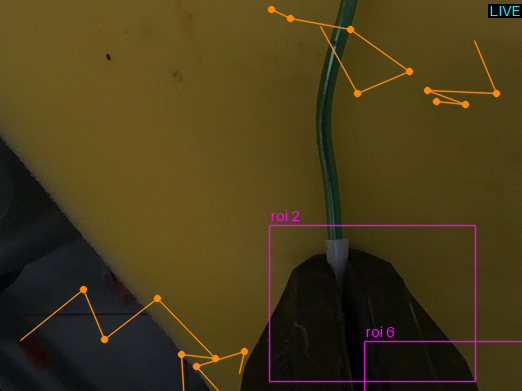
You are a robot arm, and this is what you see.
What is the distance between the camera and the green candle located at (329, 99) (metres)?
0.090 m.

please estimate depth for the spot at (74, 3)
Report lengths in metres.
0.097 m.

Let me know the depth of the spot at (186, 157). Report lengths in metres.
0.096 m.

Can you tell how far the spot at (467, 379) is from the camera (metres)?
0.060 m.

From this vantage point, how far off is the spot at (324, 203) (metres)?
0.092 m.

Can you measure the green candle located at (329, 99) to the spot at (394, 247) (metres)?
0.034 m.

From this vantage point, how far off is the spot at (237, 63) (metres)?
0.094 m.

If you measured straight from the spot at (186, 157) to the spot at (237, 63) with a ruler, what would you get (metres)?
0.023 m.

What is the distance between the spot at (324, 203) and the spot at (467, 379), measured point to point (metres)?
0.044 m.

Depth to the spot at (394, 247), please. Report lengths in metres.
0.092 m.

